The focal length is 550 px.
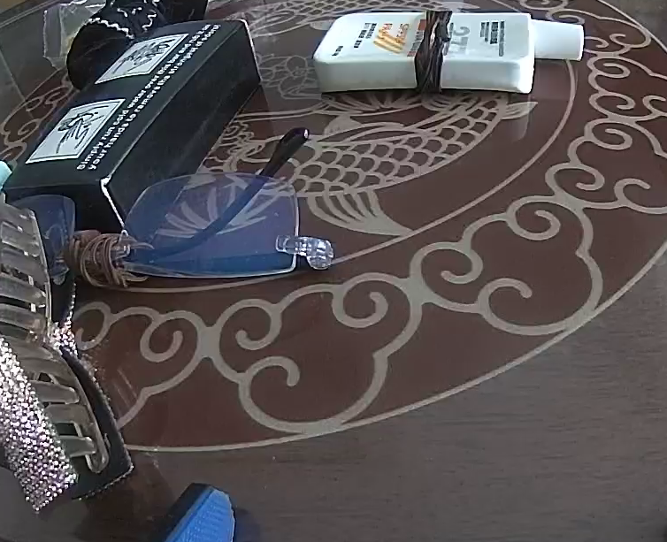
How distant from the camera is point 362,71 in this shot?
0.678 ft

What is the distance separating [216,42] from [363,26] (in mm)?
65

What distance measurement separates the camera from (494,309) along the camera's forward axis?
14.1 cm

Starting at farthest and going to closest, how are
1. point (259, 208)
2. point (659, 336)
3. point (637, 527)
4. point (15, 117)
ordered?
point (15, 117) → point (259, 208) → point (659, 336) → point (637, 527)

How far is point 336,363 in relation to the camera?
0.459 ft

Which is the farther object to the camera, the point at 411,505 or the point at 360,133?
the point at 360,133

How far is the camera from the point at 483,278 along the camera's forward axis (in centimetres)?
14.8

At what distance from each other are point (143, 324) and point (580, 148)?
158 mm

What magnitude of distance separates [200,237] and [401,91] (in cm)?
10.2

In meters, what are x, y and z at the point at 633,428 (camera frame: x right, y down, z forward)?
(0.071, 0.037, 0.111)

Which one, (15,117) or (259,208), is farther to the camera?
(15,117)

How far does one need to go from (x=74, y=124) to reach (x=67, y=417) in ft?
0.385

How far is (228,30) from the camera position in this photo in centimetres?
21.0

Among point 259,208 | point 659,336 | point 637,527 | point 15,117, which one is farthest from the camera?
point 15,117

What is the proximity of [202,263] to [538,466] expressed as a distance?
113mm

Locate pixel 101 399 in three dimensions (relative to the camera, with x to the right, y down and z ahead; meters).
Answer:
(-0.061, 0.031, 0.129)

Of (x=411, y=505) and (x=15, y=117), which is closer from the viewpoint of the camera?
(x=411, y=505)

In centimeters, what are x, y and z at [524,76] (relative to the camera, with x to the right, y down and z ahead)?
(6.9, -7.6, 19.0)

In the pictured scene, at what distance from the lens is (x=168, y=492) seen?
0.126m

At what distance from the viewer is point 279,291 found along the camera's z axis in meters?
0.159

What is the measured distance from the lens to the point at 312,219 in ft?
0.574

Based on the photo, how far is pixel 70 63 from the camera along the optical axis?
0.777 ft

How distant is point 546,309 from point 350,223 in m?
0.066
